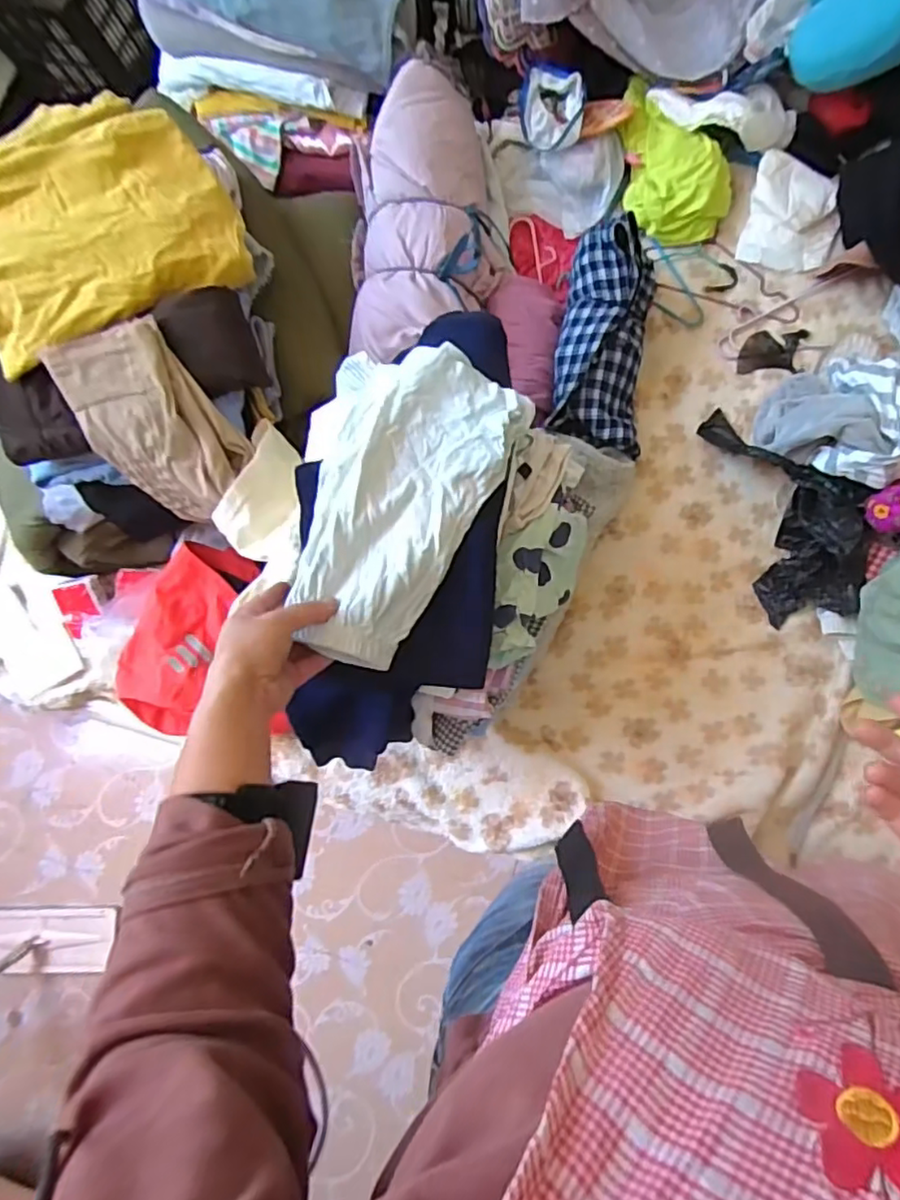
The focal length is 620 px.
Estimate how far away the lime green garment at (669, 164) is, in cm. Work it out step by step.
Edge pixels: (642, 81), (649, 239)
Real span ≈ 22.3 cm
Span in pixels = √((649 − 642)² + (239 − 81)²) = 158 px
Distance = focal length × real span ÷ span in pixels = 620 × 22.3 ÷ 158 = 87.5 cm
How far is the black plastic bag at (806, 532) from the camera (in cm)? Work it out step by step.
Edge pixels: (717, 409), (792, 616)
Real span ≈ 27.4 cm
Span in pixels = √((792 − 717)² + (616 − 409)²) = 220 px
Distance = focal length × real span ÷ span in pixels = 620 × 27.4 ÷ 220 = 77.2 cm
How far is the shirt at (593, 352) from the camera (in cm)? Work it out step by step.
Edge pixels: (617, 214), (595, 448)
Real span ≈ 29.5 cm
Span in pixels = √((617 − 595)² + (448 − 214)²) = 235 px
Distance = focal length × real span ÷ span in pixels = 620 × 29.5 ÷ 235 = 77.8 cm
